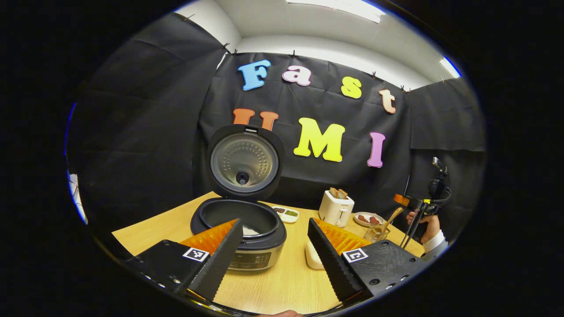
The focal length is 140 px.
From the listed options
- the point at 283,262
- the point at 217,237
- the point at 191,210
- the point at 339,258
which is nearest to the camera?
the point at 339,258

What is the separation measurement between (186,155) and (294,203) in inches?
33.03

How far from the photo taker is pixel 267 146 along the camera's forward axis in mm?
367

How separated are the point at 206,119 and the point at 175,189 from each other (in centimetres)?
61.0

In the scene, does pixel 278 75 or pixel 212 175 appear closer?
pixel 212 175

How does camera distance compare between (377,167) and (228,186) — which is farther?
(377,167)

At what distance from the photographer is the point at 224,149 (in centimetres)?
35.4

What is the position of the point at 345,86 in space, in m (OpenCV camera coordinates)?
(0.549, -0.719, 0.952)

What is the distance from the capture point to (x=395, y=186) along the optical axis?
0.886 meters

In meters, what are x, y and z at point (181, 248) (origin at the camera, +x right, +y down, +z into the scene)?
(-0.069, 0.070, 0.059)

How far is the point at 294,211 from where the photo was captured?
705 mm

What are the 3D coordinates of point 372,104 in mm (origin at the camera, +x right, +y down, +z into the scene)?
(787, -545, 936)

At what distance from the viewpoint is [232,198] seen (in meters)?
0.378

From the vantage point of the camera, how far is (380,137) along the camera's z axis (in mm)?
915

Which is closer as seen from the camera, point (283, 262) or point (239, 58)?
point (283, 262)

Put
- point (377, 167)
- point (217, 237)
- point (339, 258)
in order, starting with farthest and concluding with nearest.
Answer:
point (377, 167) > point (217, 237) > point (339, 258)

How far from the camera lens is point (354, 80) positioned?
3.123 ft

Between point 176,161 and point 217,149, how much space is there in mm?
655

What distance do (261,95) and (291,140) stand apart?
451 millimetres

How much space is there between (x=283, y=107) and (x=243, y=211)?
84.2 centimetres

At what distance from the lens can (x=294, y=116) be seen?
946 mm

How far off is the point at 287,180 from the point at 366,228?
0.598m

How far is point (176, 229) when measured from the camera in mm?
314
